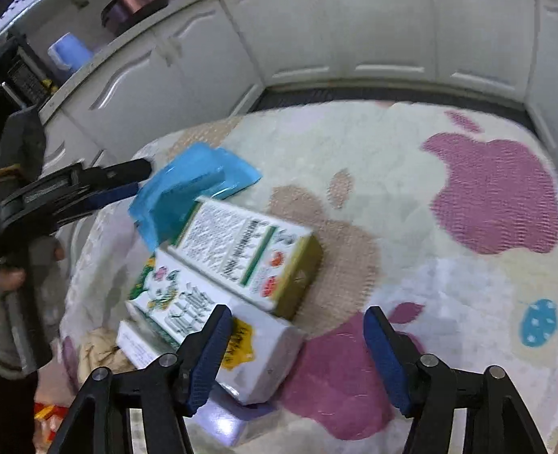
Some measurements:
Q1. Which is closer: the green-and-white carton @ (250, 255), the yellow label @ (239, 344)?
A1. Out of the green-and-white carton @ (250, 255) and the yellow label @ (239, 344), closest to the camera is the yellow label.

Q2. What's the 3D distance the pouch @ (195, 179) to the green-and-white carton @ (250, 255)? Measure in millimeters.
A2. distance from the pouch @ (195, 179) to the green-and-white carton @ (250, 255) is roughly 102 millimetres

Q3. So how far away from us is pixel (500, 194) in this picture? Measure in millimeters.
A3. In camera coordinates, pixel (500, 194) has a depth of 117 millimetres.

